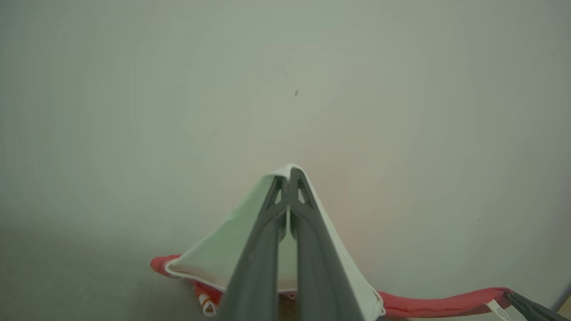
Of point (81,154) and point (393,228), the shallower in depth is point (81,154).
In this photo, of point (402,237) and point (313,73), the one closer to the camera is point (313,73).
Point (386,216) sits 44.9 centimeters from the camera.
Of point (330,143) and point (371,253), the more remote from the camera is point (371,253).
Measured point to point, point (330,143) and point (313,73) are 11.3 centimeters apart.
The direct distance between point (371,253) and point (402,237) works out to 8.8 centimeters.
